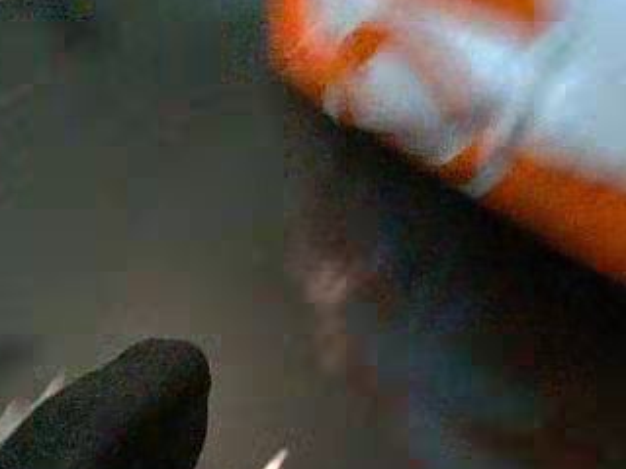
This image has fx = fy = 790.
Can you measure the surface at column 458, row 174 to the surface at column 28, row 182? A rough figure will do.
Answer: 131mm
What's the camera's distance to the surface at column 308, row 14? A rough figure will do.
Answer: 247mm
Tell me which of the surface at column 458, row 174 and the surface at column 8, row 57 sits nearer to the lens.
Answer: the surface at column 458, row 174
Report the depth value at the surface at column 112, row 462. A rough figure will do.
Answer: 73mm
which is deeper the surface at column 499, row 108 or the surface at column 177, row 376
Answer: the surface at column 499, row 108
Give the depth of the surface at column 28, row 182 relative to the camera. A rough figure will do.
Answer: 254mm
